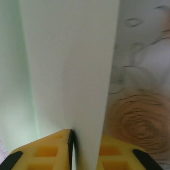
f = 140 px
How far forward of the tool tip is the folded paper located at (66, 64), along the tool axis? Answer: 1.8 cm
